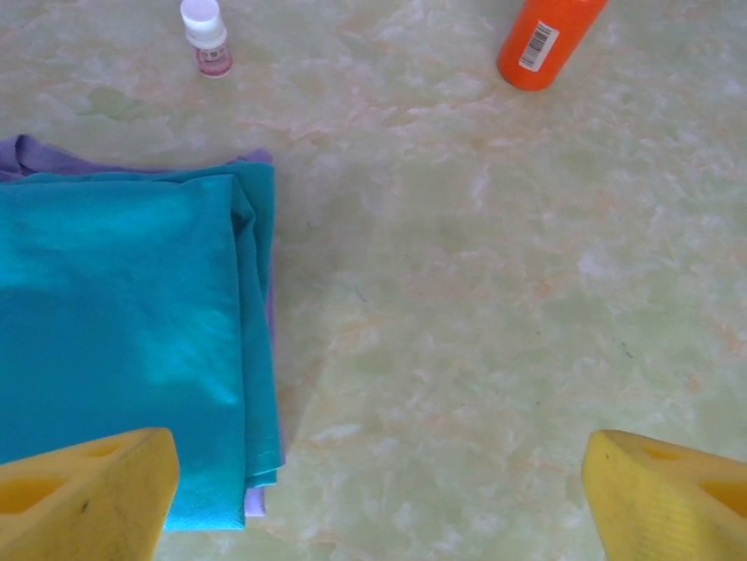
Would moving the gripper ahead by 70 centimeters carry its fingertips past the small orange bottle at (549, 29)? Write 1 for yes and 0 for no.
1

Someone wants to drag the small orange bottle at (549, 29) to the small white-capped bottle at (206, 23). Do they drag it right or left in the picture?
left

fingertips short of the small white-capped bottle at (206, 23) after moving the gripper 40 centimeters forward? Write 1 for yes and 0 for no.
0

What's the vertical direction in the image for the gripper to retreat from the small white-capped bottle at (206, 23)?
down

